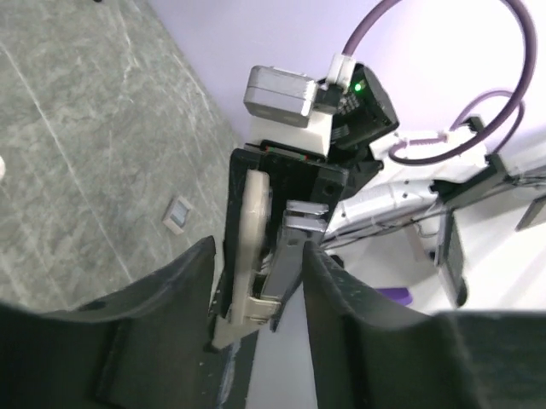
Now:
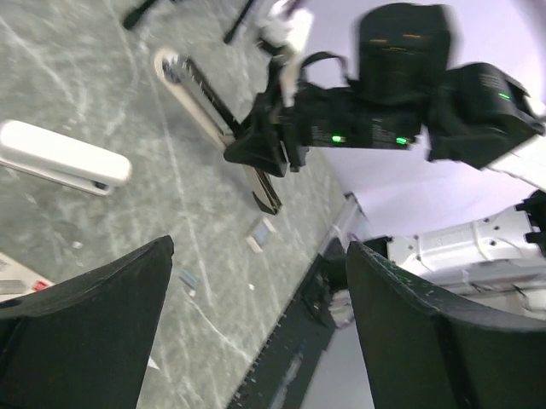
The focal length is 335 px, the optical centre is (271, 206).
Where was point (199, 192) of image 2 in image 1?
[100, 180]
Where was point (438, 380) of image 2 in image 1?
on the gripper
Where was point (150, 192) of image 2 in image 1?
[38, 189]
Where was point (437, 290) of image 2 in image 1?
on the gripper
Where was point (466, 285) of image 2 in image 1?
[373, 226]
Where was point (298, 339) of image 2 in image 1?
hidden
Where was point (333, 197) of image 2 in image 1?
hidden
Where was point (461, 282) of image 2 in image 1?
[370, 223]
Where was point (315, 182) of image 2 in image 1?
[224, 151]
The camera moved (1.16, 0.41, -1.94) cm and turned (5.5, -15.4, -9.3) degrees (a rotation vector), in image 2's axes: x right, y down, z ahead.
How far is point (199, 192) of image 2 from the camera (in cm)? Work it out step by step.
In image 1: (100, 180)
Lens distortion: small
Without the rotation = (100, 180) rotated by (-5.5, 15.4, 9.3) degrees = (205, 195)
Parallax in x = 205 - 199 = 6 px, too small to triangulate
Estimated depth: about 45.6 cm
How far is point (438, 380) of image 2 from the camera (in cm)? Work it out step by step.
In image 1: it moves with the camera, so can't triangulate
Estimated depth: about 6.7 cm
